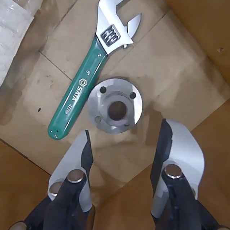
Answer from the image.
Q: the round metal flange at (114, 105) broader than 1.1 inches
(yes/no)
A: Yes.
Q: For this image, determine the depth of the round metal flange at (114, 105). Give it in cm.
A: Looks like 16.6 centimeters.
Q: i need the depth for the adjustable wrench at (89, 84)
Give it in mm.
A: 160 millimeters, roughly.
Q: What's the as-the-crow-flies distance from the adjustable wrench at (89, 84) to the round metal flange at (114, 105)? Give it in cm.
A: It's about 3.1 centimeters.
